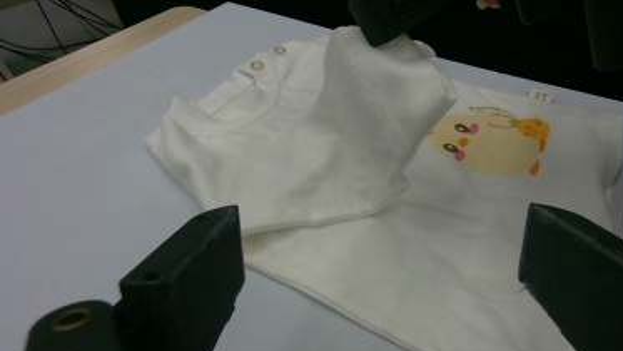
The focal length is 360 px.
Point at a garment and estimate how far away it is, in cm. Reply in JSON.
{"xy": [391, 239], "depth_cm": 24.1}
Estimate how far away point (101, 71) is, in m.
0.372
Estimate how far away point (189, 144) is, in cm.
27.8
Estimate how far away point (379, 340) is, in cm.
20.0
